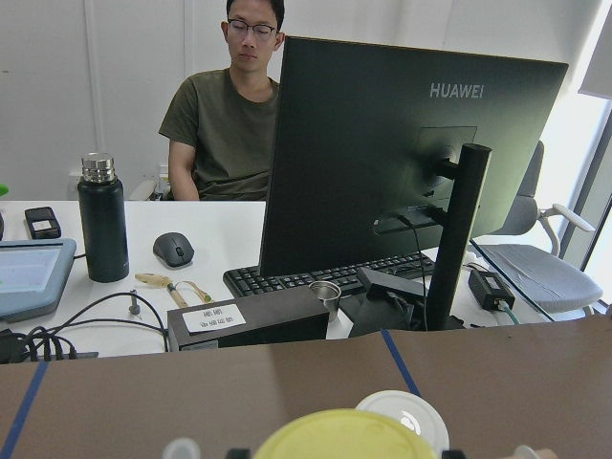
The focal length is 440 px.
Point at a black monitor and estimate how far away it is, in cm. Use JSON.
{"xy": [373, 115], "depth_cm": 56.3}
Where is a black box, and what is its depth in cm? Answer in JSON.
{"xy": [290, 315], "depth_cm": 65.7}
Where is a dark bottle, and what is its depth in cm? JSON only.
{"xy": [100, 188], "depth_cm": 73.0}
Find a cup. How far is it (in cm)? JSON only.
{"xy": [328, 292], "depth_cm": 77.2}
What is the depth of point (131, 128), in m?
2.200
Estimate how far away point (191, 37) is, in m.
2.089
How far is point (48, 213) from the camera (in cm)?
97.4
